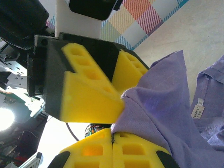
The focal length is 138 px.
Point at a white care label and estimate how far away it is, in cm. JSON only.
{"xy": [198, 106], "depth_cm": 27.8}
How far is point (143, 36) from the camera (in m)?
0.649
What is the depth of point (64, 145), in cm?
58.6
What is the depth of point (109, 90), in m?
0.082
